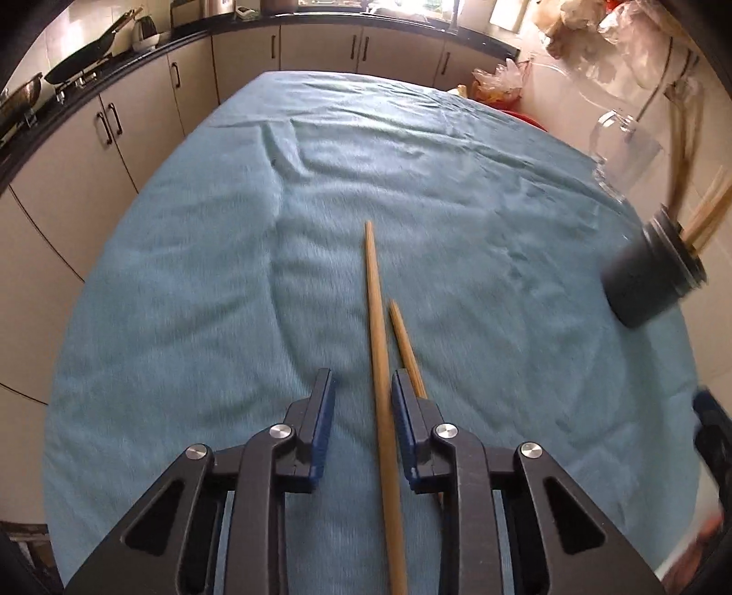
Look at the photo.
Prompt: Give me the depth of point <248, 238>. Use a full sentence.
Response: The range from the camera to point <248, 238> is 16.1 cm.

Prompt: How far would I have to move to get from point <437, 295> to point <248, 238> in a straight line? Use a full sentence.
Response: Point <248, 238> lies at a distance from point <437, 295> of about 12.0 cm.

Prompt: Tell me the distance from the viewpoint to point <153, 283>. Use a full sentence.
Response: Relative to the camera, point <153, 283> sits at a depth of 13.7 cm.

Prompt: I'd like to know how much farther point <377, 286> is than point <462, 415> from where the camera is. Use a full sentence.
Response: Compared with point <462, 415>, point <377, 286> is farther from the lens by 2.4 cm.

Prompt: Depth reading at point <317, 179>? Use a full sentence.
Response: Relative to the camera, point <317, 179> sits at a depth of 19.6 cm.

